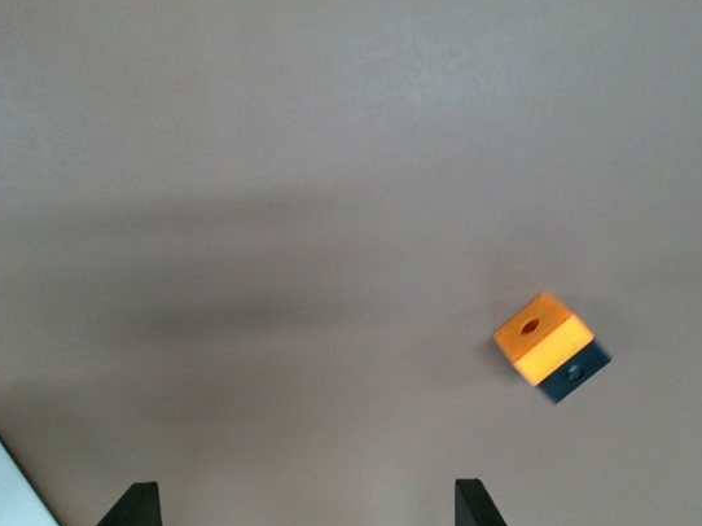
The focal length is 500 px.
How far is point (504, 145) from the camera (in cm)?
48.3
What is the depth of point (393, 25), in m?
0.45
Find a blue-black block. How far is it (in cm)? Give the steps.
Pixel: (589, 358)
Edge pixels: (547, 394), (601, 350)
Size in the image = √((601 − 547)² + (394 − 350)²) = 70 px
Actual size ≈ 6.6 cm
Distance from the camera = focal length × actual size ÷ size in the image = 500 × 6.6 ÷ 70 = 47.1 cm
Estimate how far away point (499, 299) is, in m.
0.54
